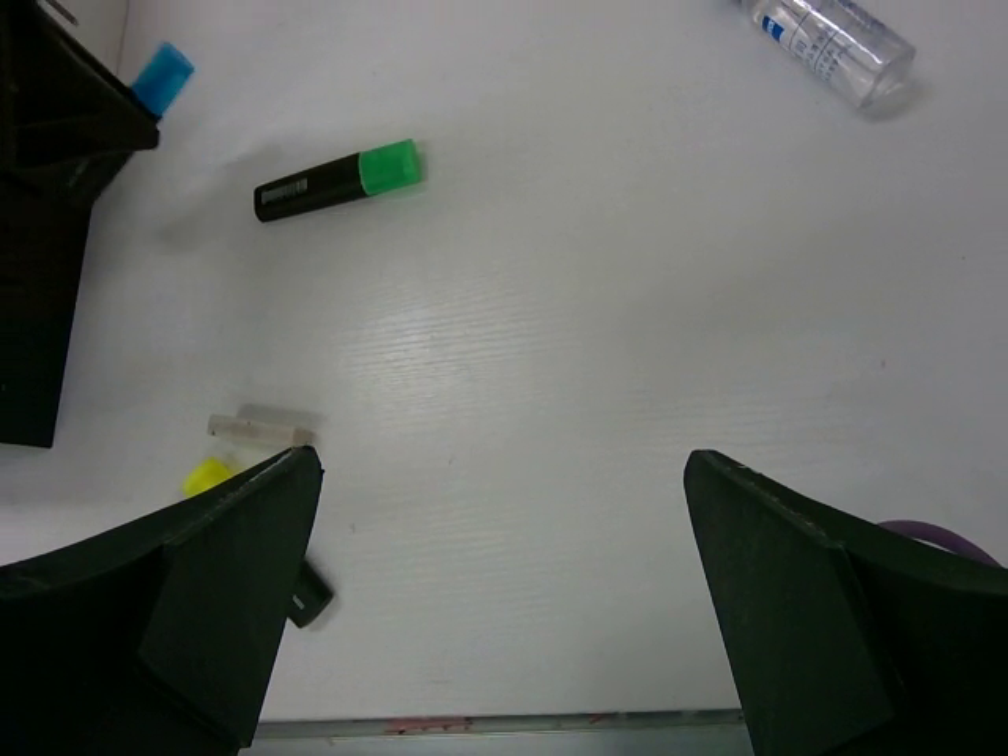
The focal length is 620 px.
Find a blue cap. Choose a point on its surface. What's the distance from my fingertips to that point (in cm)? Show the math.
Where the fingertips would meet: pixel (498, 462), depth ~ 14.9 cm
Blue cap: pixel (166, 74), depth ~ 32.0 cm
Forward = object depth - fingertip depth = 32.0 - 14.9 = 17.1 cm
Right of the fingertips ~ -17.3 cm
Down from the fingertips ~ -17.8 cm
Straight-line distance = sqrt(forward**2 + right**2 + down**2) = sqrt(17.1**2 + (-17.3)**2 + (-17.8)**2) = 30.1 cm
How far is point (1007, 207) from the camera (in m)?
0.282
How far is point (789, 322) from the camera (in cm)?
29.5
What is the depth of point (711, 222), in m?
0.314
